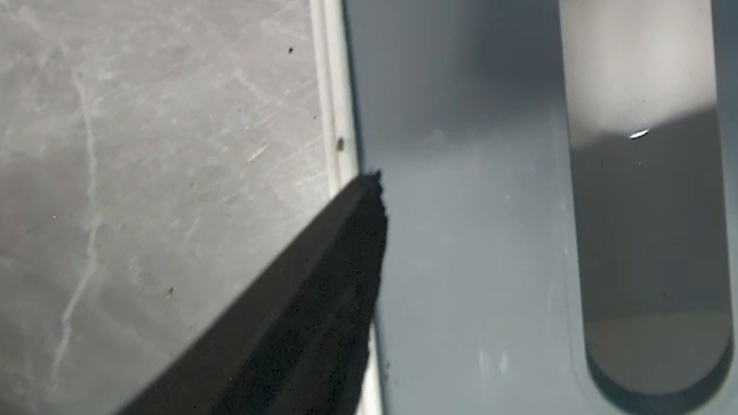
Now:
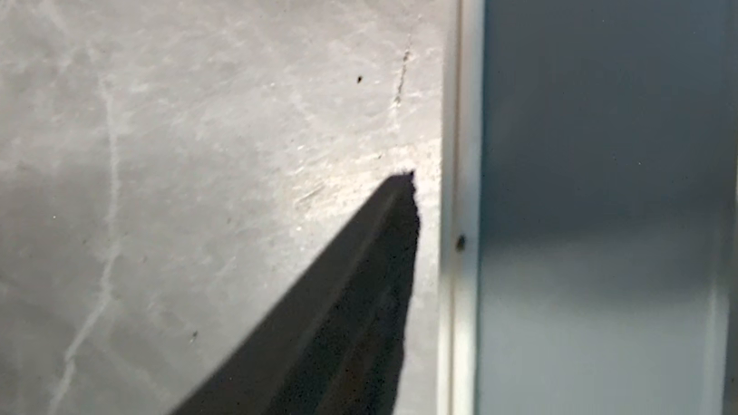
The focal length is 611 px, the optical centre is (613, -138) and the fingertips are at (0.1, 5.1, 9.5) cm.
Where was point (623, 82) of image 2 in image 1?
[453, 5]
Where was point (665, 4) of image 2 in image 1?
out of view
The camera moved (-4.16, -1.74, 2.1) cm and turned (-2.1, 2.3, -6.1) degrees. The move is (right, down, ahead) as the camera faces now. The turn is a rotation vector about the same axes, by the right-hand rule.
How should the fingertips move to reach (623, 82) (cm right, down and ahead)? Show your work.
In image 1: (453, 5)
Lens distortion: small
Corrected for the turn = (453, 5) rotated by (2.1, -2.3, 6.1) degrees = (415, -36)
Parallax in x = 415 − 623 = -208 px
Pixels from centre = 415 − 613 = -198 px
Depth = (focal length × move right − pixels from centre × move ahead) ÷ parallax = (611 × (-4.16) − (-198) × 2.1) ÷ (-208) = (-2541.76 − (-415.8)) ÷ (-208) = -2125.96 ÷ (-208) = 10.2 cm
Right of the camera ≈ 0.2 cm
Down from the camera ≈ 3.4 cm
Offset = (right, down, depth) − fingertips = (0.2, 3.4, 10.2) − (0.1, 5.1, 9.5) = (0.1, -1.7, 0.7) cm
Between the fingers? maybe
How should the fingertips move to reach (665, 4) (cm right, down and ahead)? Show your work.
In image 1: out of view, so can't triangulate
Depth by eye ≈ 9.8 cm
Right of the camera ≈ 0.8 cm
Down from the camera ≈ 2.1 cm
Offset = (right, down, depth) − fingertips = (0.8, 2.1, 9.8) − (0.1, 5.1, 9.5) = (0.7, -3.0, 0.3) cm
Between the fingers? no
